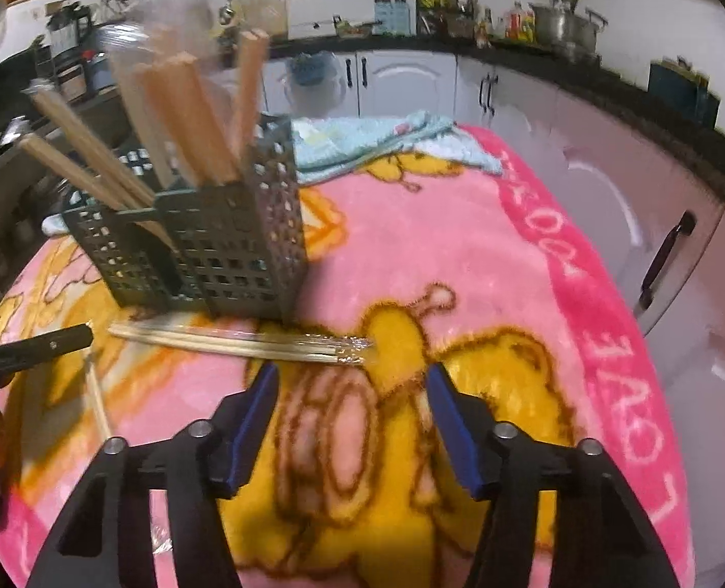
1. am i right that the spot at pixel (433, 80) is further from camera than the spot at pixel (520, 218)
yes
2. For the log: distance between the spot at pixel (433, 80) and the spot at pixel (229, 145), in mm?
1282 millimetres
3. Which object, the spot at pixel (475, 40) or the spot at pixel (229, 145), has more distance to the camera?
the spot at pixel (475, 40)
4. I'm trying to tell which is farther from the camera, the spot at pixel (281, 465) or the spot at pixel (460, 181).
the spot at pixel (460, 181)
